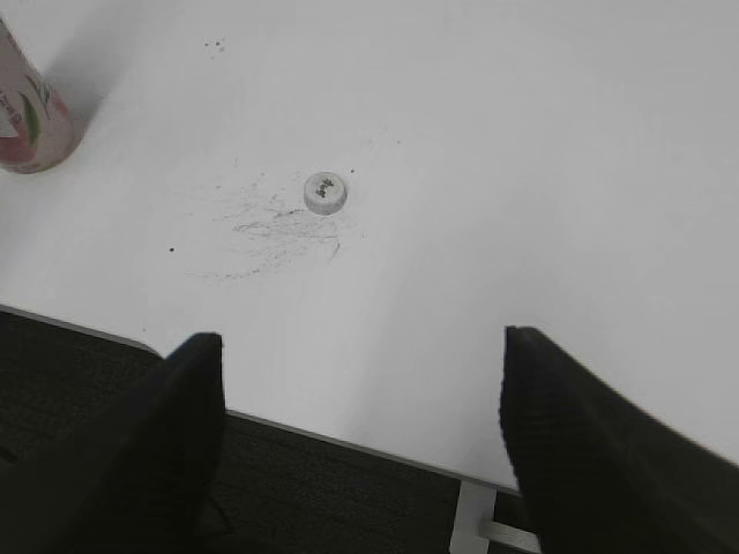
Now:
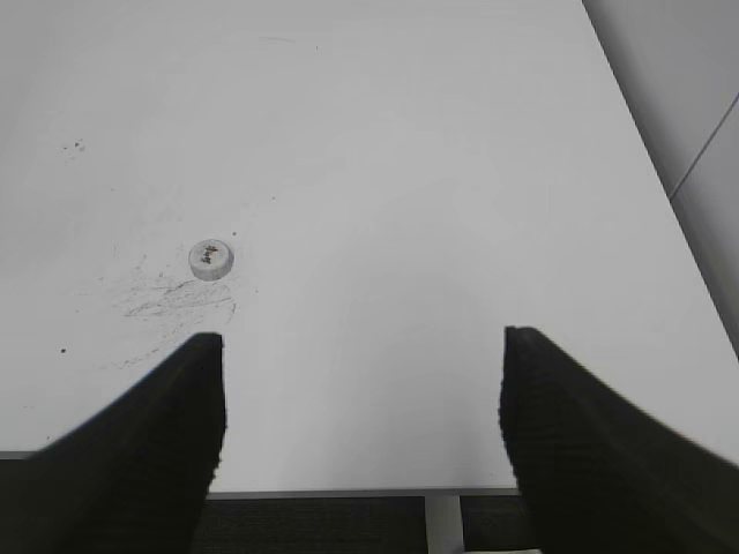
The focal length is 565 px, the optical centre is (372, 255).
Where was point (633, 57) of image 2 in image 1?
out of view
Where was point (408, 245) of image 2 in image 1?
[529, 224]
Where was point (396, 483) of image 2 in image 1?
[461, 467]
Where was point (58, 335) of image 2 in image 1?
[170, 233]
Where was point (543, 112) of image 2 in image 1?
[719, 107]
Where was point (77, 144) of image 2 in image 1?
[218, 44]
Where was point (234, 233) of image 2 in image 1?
[353, 171]
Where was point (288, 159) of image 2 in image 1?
[422, 104]
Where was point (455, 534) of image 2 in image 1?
[489, 503]
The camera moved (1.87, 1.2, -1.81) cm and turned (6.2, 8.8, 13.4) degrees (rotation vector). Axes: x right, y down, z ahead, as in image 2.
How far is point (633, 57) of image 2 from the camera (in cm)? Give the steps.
Match in image 1: out of view, so can't triangulate
Depth by eye ≈ 57.8 cm
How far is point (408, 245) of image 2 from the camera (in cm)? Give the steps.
Match in image 1: (529, 224)
Lens distortion: small
Without the rotation = (529, 224) rotated by (-6.2, -8.8, -13.4) degrees = (435, 260)
Shift in x = 435 − 408 = 27 px
Pixels from centre = 435 − 372 = 63 px
Depth = (focal length × move right − pixels from centre × move ahead) ÷ shift = (565 × 1.87 − 63 × (-1.81)) ÷ 27 = (1056.55 − (-114.03)) ÷ 27 = 1170.58 ÷ 27 = 43.4 cm
